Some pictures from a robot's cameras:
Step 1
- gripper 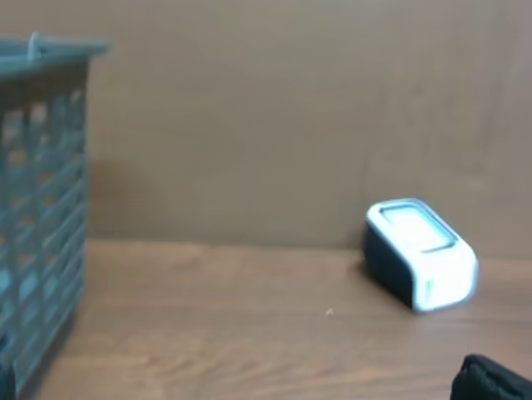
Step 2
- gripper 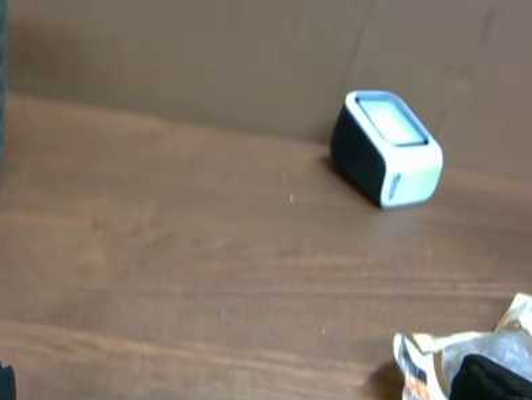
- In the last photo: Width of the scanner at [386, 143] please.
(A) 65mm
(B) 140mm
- (B) 140mm
